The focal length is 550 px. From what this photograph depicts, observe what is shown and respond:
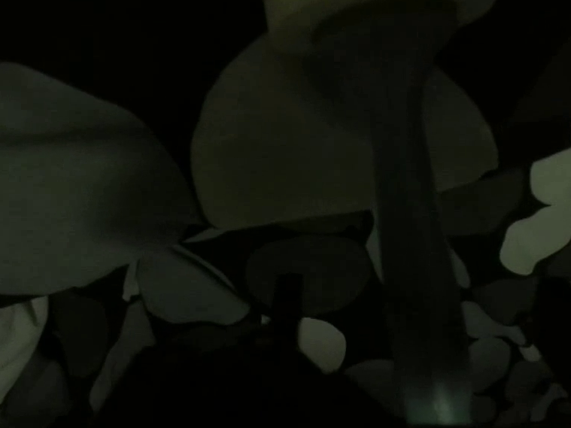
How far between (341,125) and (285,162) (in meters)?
0.02

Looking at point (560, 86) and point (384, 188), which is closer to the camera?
point (384, 188)

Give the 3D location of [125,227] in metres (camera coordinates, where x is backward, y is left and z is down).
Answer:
(-0.207, 0.059, 0.005)

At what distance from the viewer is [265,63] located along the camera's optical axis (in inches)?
6.74

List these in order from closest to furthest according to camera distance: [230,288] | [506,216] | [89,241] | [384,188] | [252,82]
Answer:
[384,188]
[252,82]
[89,241]
[506,216]
[230,288]

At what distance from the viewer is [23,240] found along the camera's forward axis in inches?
8.14

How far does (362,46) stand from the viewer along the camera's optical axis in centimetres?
14.1

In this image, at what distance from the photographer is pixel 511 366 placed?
1.386ft

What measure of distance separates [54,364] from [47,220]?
0.20 metres

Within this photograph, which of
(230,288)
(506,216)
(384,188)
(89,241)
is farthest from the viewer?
(230,288)

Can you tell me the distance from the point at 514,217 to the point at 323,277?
5.05 inches

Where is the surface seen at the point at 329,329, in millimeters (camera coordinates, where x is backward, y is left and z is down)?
(-397, -32, 84)

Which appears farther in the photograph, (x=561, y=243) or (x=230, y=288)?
(x=230, y=288)

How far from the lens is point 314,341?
40.8 centimetres

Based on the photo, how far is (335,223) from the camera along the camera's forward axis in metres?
0.33

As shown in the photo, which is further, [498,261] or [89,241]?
[498,261]

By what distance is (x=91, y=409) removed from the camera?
0.36 metres

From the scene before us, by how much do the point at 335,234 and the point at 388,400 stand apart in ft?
0.64

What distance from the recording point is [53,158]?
0.19m

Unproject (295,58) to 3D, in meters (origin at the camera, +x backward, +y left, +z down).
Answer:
(-0.170, -0.003, -0.047)

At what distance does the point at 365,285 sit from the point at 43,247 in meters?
0.21

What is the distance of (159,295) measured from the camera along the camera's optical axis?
0.37m
